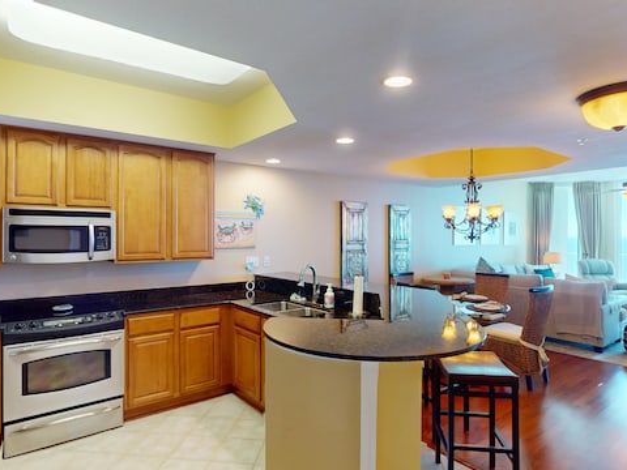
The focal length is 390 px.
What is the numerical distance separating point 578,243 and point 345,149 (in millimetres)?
8225

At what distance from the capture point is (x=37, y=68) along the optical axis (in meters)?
2.72

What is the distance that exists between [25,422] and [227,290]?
1.98 m

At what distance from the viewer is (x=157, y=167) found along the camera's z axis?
11.6ft

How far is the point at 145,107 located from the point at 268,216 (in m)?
1.83

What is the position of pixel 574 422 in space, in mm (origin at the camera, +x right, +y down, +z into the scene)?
(2159, 1552, 3178)

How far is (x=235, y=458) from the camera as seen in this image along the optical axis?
268cm

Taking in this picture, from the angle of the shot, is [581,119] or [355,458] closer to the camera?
[355,458]

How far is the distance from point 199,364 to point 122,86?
8.12 ft

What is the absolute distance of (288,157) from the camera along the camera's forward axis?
4.00 metres

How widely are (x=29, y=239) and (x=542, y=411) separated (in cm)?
443

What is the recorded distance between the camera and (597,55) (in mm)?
1752

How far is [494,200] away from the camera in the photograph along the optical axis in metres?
8.47

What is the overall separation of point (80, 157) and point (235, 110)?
1.35m

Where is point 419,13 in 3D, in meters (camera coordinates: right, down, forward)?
(0.40, -0.83, 1.44)

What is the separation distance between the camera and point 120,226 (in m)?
3.34

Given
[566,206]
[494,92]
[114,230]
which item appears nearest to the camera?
[494,92]

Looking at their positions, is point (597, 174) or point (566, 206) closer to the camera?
point (597, 174)

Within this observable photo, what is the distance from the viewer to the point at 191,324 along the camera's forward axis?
3.55m

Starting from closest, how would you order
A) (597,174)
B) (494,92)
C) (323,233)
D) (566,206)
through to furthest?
(494,92), (323,233), (597,174), (566,206)

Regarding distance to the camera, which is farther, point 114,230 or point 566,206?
point 566,206

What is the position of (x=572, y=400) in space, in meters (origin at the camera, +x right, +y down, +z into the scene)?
(2.44, 1.55, 3.61)

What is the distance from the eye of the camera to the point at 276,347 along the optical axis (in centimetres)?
212
